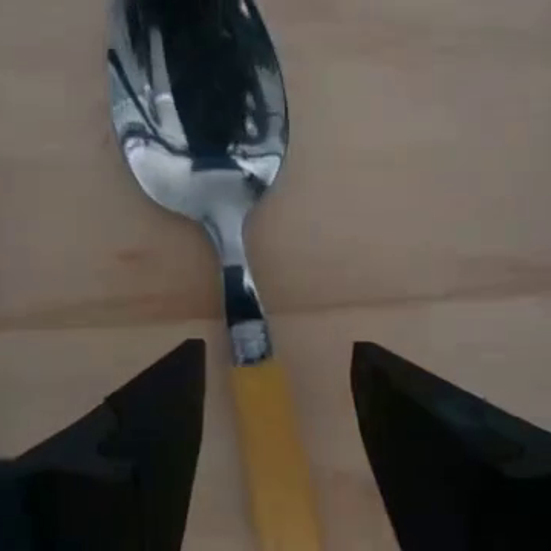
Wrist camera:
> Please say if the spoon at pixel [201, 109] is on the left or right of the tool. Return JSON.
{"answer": "left"}
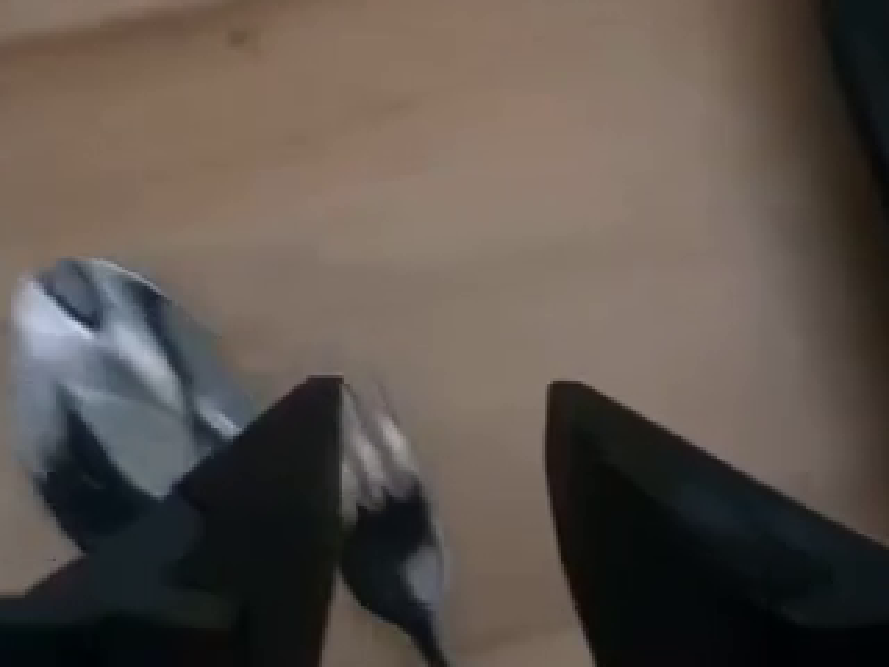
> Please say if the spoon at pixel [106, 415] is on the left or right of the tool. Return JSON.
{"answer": "left"}
